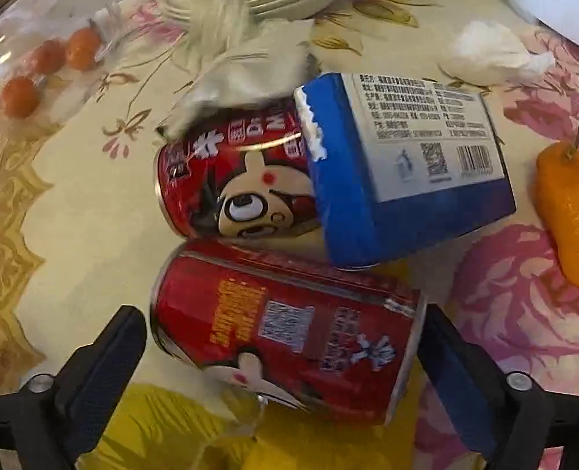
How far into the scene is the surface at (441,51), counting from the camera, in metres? 0.198 m
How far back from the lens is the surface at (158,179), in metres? 0.138 m
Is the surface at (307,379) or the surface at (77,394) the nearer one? The surface at (77,394)
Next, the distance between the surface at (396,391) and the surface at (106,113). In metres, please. 0.251 m
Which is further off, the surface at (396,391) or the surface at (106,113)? The surface at (106,113)
